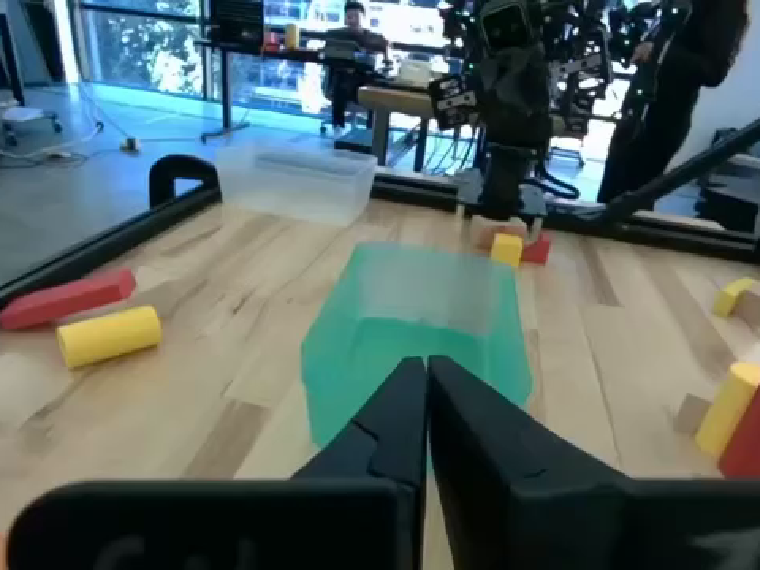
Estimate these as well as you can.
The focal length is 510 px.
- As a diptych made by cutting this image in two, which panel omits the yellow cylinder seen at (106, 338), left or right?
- Right
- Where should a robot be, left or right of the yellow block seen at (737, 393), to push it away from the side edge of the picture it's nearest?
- Right
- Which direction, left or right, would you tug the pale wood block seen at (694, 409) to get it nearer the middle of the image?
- Left
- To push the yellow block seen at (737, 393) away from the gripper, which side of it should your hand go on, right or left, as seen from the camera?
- Left
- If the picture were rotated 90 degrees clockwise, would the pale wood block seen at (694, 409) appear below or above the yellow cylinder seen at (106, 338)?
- Below
